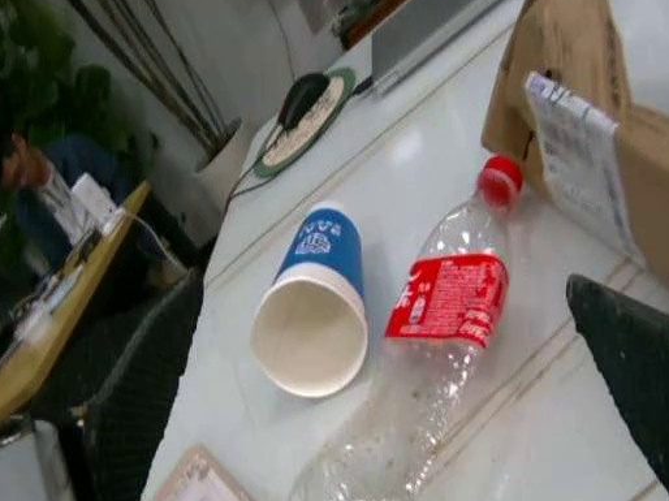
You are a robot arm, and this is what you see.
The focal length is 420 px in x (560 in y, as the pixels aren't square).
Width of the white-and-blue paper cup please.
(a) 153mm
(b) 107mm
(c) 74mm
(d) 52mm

(c) 74mm

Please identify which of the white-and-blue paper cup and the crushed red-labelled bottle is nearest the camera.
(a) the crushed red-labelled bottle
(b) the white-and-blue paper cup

(a) the crushed red-labelled bottle

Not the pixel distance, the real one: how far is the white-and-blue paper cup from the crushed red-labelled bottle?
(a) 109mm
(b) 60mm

(a) 109mm

